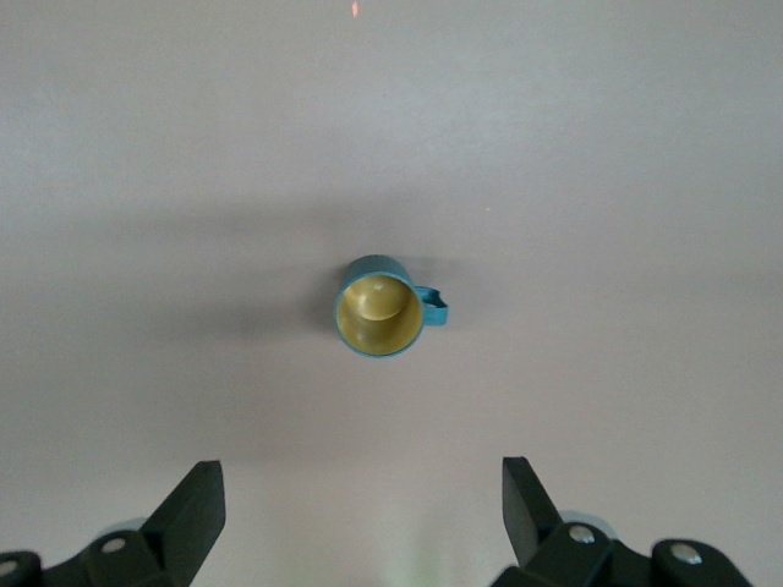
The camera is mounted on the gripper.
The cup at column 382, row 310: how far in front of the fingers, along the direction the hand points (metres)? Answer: 0.349
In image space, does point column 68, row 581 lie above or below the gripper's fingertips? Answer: below
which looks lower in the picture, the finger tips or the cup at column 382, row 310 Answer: the finger tips
